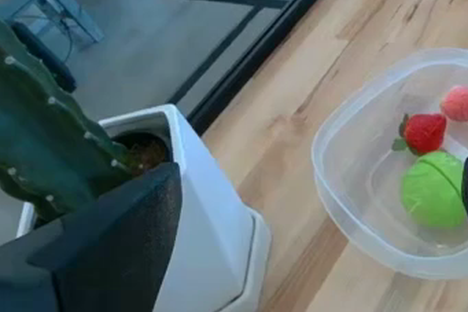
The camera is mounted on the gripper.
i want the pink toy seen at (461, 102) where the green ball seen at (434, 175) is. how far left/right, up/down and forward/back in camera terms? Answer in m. left: 0.044, down: 0.050 and back: 0.060
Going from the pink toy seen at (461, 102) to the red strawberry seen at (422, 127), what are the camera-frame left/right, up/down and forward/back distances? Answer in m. left: 0.037, down: 0.020 and back: 0.013
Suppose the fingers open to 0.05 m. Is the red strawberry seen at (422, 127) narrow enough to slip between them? yes
